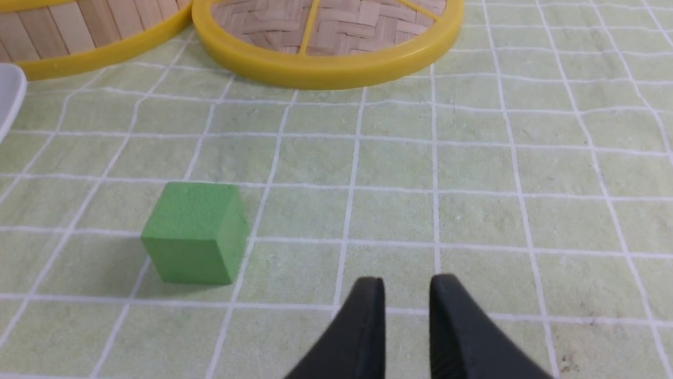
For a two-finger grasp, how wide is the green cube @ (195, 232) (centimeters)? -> 5.1 cm or so.
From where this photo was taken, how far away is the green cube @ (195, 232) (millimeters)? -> Approximately 233 mm.
